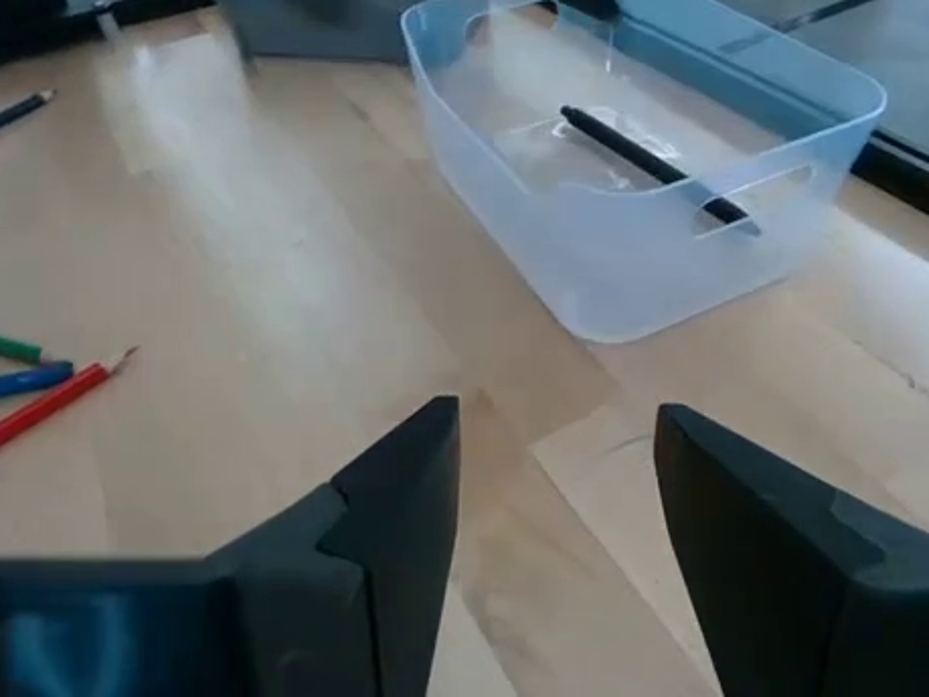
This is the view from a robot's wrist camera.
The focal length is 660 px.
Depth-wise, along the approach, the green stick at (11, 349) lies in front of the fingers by 16.7 cm.
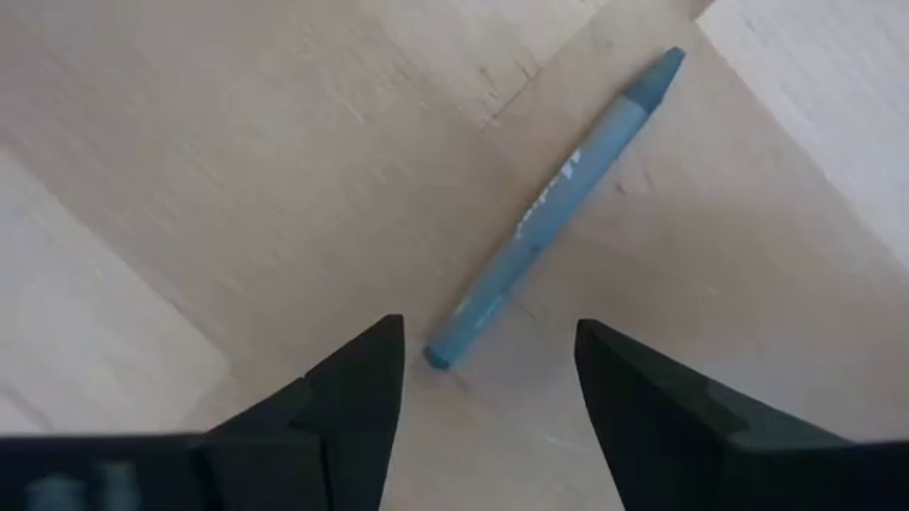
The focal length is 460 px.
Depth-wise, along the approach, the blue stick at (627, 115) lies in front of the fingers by 0.5 cm.
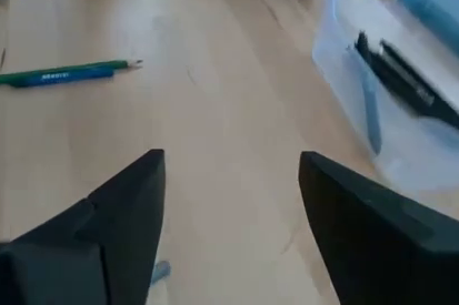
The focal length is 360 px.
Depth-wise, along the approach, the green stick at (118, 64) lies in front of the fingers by 23.3 cm.
